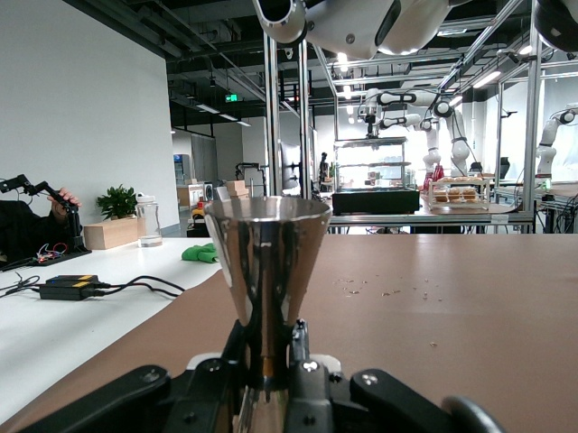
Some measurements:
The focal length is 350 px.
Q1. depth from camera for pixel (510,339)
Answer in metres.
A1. About 0.500 metres

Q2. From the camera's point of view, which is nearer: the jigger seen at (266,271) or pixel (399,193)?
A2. The jigger seen at (266,271)

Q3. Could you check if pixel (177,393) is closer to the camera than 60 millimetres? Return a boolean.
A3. False

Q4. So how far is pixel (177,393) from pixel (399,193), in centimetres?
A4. About 198.0 centimetres

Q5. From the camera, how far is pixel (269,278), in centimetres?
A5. About 12.0 centimetres

